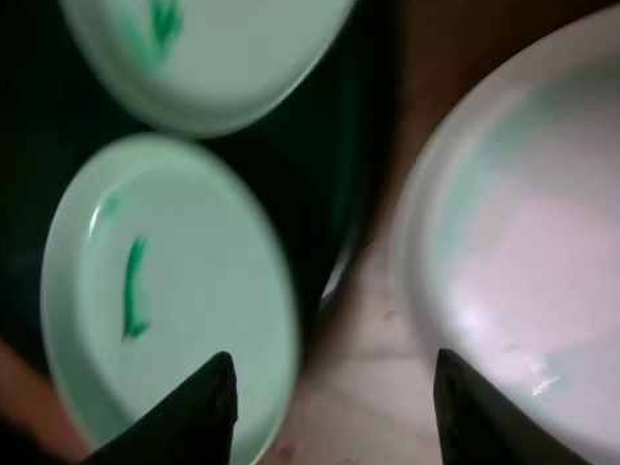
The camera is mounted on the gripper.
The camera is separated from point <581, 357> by 17 cm.
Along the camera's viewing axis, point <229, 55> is 20 cm out.
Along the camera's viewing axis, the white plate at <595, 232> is 16 cm out.
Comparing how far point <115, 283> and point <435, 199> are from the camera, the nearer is point <435, 199>.
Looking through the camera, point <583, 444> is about 18 cm away.
